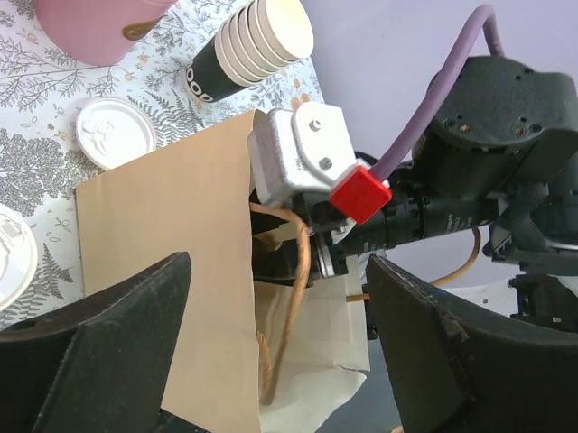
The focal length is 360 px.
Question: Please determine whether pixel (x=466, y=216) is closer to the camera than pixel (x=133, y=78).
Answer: Yes

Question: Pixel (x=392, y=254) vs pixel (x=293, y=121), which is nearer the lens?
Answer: Pixel (x=293, y=121) is nearer the lens.

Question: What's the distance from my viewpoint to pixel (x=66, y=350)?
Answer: Approximately 2.6 in.

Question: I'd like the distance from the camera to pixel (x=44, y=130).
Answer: Roughly 14.9 in from the viewpoint.

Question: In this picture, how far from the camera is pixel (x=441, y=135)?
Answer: I'd say 6.6 in.

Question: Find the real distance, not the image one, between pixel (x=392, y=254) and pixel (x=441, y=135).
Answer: 29.6 in or so.

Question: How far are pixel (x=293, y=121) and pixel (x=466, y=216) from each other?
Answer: Roughly 5.5 in in a straight line.

